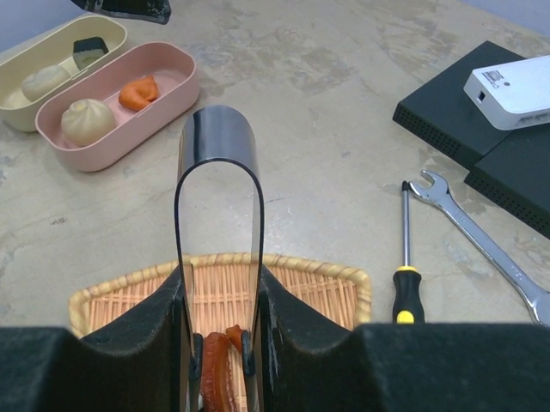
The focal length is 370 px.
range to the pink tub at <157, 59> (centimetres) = 47.3
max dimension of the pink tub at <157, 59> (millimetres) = 190
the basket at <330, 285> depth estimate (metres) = 0.287
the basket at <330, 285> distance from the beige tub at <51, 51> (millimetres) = 469
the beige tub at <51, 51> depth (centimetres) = 50.0
